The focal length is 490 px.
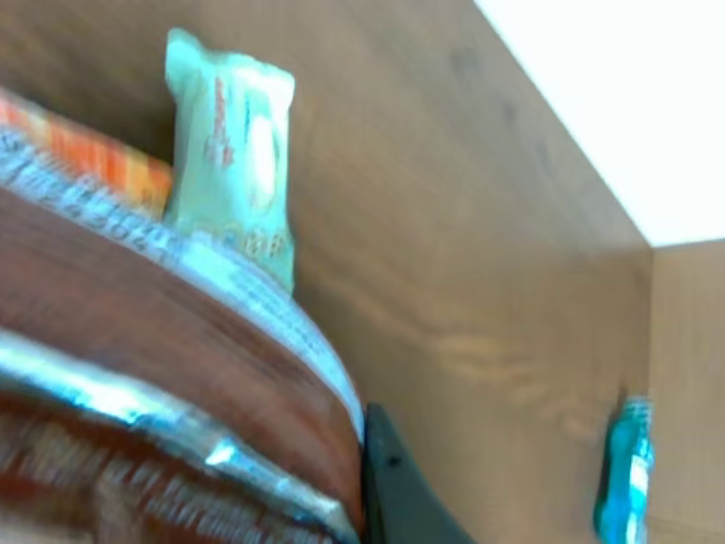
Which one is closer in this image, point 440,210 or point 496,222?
point 440,210

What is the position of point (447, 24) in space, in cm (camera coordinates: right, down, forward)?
(7.1, -20.8, 41.4)

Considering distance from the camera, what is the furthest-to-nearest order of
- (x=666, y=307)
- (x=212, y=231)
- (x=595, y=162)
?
1. (x=666, y=307)
2. (x=595, y=162)
3. (x=212, y=231)

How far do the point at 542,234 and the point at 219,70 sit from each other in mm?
387

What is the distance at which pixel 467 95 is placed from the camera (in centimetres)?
42.7

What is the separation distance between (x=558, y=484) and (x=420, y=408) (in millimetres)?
242

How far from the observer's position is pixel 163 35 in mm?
235

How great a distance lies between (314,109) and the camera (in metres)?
0.302

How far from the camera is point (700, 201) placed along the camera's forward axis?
66.4cm

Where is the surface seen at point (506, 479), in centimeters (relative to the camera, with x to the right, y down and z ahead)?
(12.5, 18.1, 43.2)

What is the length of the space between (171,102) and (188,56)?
24 millimetres

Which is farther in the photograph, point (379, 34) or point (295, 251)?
point (379, 34)

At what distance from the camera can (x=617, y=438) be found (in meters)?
0.593

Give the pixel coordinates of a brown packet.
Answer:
[41,348]

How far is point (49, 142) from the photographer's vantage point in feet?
0.613

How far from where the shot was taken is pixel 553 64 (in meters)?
0.500

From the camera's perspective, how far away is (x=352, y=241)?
0.317 meters

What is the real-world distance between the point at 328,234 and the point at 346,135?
0.069 metres
